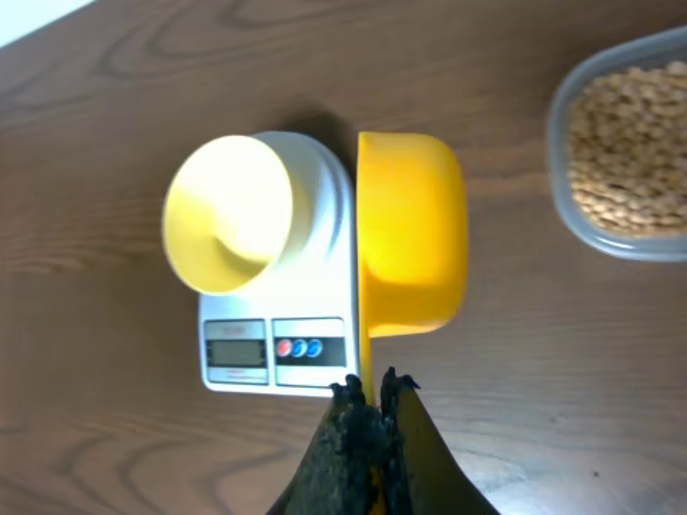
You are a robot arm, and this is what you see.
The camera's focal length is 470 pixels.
Operator: which is nearer, the point at <59, 79> or the point at <626, 424>
Robot: point at <626, 424>
Operator: When you look at this picture and think about how far things are from the camera, which would you say is nearer, the point at <617, 22> or the point at <596, 115>?
Robot: point at <596, 115>
Operator: Please report the distance between the lens and the point at <219, 182>. Measure in inches.
Robot: 15.1
Operator: Distance of the point at <415, 29> from the lens? Measure in inches.
Robot: 15.2
Operator: Tell me if the point at <505, 148> is nearer to the camera than 6.3 inches. Reply YES or NO.
Robot: NO.
Operator: Work out how far the point at <59, 79> is from the point at <626, 424>. Measure in inches.
Robot: 28.6
